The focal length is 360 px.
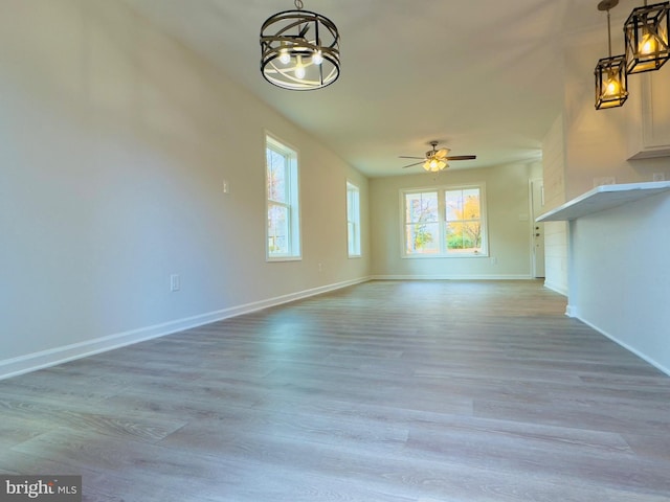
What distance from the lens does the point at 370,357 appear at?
2.06 metres

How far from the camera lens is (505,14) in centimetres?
274

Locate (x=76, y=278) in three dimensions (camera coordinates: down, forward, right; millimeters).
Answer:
(173, 2223, -1610)

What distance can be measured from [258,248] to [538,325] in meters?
2.90

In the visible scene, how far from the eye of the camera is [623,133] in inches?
124

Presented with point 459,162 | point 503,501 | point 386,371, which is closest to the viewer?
point 503,501

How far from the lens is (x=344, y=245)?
6.93 m

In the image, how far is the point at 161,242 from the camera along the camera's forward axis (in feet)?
9.37

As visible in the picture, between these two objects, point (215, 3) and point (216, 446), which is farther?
point (215, 3)

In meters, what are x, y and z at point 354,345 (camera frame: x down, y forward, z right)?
(0.62, 2.33, 0.13)

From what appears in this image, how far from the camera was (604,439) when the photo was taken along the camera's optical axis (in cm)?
109

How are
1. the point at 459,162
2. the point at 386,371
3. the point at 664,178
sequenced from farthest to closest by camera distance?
1. the point at 459,162
2. the point at 664,178
3. the point at 386,371

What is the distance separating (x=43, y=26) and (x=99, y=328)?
186cm

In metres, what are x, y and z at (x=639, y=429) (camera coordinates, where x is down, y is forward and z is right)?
(0.58, 1.15, 0.99)

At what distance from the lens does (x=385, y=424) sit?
1.23 meters

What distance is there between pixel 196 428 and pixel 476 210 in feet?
25.5

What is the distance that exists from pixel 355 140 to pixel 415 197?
10.2ft

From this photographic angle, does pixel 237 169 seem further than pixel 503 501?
Yes

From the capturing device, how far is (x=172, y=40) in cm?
301

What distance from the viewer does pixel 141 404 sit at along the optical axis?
1.45 metres

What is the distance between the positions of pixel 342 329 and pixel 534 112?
398 cm

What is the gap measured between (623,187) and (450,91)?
9.65ft

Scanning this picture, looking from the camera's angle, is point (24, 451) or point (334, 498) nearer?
point (334, 498)
